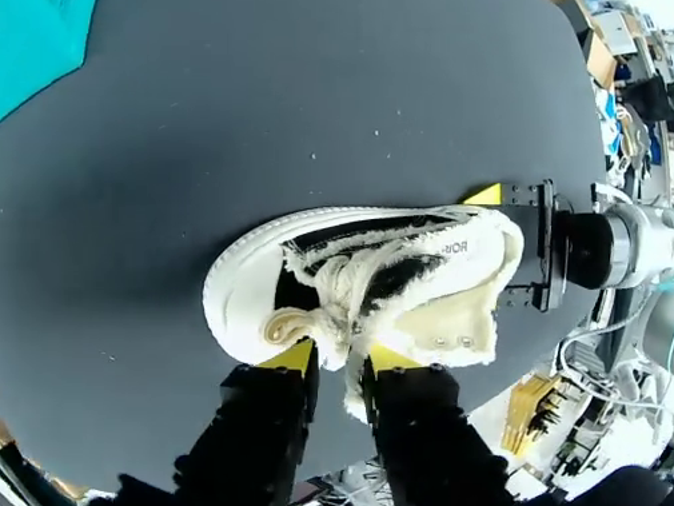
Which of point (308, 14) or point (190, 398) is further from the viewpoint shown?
point (190, 398)

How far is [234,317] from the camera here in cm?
16.4

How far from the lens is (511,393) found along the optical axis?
166.1 cm

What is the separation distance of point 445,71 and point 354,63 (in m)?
0.096

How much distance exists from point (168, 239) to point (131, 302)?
0.062 metres

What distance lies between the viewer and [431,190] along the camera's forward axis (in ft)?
0.762

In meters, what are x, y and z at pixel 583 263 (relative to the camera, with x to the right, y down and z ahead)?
(0.226, 0.013, 0.185)

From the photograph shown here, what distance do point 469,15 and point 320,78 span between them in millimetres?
220

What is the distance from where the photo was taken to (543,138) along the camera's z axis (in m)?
0.277

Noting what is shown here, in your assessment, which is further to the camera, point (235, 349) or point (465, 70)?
point (465, 70)

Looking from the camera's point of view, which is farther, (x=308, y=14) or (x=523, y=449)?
(x=523, y=449)

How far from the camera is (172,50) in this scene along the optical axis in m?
0.146

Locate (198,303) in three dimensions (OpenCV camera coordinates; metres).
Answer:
(-0.104, 0.039, 0.192)

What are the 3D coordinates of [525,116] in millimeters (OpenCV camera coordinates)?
(231, -164, 259)

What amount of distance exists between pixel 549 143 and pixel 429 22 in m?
0.231

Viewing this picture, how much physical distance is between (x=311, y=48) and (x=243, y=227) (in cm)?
14.9

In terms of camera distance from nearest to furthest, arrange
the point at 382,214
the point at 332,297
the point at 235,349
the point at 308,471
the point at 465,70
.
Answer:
the point at 332,297 → the point at 235,349 → the point at 382,214 → the point at 465,70 → the point at 308,471

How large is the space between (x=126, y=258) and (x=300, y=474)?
29.4 centimetres

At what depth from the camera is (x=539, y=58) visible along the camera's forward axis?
260mm

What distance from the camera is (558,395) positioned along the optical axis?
1479mm

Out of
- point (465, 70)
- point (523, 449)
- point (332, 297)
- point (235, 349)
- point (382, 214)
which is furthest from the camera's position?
point (523, 449)

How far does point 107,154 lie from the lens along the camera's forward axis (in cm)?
14.8

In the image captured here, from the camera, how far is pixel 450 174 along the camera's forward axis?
23.6 cm
